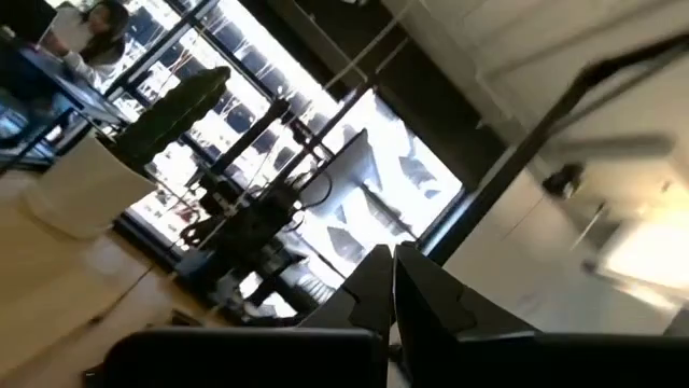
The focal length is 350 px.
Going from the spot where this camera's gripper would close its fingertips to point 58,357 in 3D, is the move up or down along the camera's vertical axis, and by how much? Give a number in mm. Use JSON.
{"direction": "down", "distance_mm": 141}

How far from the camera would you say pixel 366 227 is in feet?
11.073

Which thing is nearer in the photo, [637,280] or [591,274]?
[637,280]

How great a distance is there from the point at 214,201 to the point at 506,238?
253.1cm

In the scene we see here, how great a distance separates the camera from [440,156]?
3175 millimetres

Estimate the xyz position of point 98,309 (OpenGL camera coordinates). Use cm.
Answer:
(-27.8, -12.5, -38.4)

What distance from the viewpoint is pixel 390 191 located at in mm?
3340

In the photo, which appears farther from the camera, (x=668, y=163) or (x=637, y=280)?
(x=637, y=280)

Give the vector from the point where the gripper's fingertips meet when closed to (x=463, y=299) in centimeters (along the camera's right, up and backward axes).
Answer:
(1.2, -0.1, 4.2)

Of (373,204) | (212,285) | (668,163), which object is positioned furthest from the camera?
(373,204)

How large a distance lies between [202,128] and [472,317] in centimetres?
333.3

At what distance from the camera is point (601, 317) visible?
2.867 m

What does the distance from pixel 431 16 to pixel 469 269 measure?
2.055 metres

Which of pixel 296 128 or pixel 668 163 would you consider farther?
pixel 296 128

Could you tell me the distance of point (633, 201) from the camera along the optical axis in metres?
2.539

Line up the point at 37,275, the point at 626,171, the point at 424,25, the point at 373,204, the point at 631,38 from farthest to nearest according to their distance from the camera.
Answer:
the point at 373,204 > the point at 424,25 > the point at 626,171 > the point at 631,38 > the point at 37,275

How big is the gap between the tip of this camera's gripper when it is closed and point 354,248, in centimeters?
328.1

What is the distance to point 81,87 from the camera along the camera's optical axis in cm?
188.5

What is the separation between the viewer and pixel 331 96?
3.155 m

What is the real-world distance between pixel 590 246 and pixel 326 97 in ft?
8.691

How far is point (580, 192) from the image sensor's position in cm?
290.6

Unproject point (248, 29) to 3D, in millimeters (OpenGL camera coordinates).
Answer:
(-882, 1485, -3065)

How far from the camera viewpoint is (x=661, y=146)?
6.648 ft

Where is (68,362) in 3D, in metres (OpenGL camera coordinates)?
(-0.283, -0.167, -0.348)

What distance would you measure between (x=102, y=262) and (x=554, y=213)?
325.2cm

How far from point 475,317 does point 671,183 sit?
2.958 meters

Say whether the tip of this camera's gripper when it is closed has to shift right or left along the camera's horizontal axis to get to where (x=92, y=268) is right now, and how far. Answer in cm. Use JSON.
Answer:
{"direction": "left", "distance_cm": 33.5}
